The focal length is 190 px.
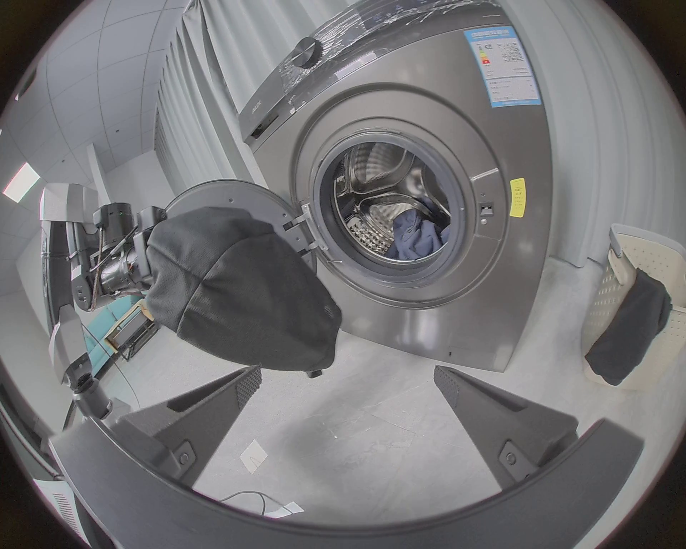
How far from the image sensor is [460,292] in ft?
1.08

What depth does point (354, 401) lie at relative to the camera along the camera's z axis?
501mm

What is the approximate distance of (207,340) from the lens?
0.419ft

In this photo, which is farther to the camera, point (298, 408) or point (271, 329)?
point (298, 408)

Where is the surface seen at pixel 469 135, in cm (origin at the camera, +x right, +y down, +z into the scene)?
(16.5, -18.2, 17.9)

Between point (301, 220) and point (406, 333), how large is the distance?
420mm

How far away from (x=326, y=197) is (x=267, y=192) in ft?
0.46

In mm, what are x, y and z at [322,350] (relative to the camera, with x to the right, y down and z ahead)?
(-24, 87, 204)

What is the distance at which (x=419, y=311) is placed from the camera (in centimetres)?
42.0

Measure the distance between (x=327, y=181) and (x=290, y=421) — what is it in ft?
2.33

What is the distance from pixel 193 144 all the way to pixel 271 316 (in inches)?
81.43

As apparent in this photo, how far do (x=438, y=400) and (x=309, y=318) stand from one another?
470 mm

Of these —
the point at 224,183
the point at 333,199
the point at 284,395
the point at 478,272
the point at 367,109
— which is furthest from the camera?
the point at 284,395

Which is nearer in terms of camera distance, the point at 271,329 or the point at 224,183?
the point at 271,329

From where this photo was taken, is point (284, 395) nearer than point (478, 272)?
No

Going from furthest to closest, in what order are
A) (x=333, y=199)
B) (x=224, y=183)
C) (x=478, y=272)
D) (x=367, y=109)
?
1. (x=333, y=199)
2. (x=224, y=183)
3. (x=478, y=272)
4. (x=367, y=109)

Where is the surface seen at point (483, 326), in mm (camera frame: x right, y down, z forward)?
(301, 113, 334)

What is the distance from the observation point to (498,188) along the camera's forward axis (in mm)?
195

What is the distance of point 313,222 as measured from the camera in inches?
18.28

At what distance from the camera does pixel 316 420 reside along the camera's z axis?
1.570ft

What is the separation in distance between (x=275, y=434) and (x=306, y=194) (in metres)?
0.73

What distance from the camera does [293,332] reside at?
0.588 ft

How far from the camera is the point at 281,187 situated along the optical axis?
0.44 m
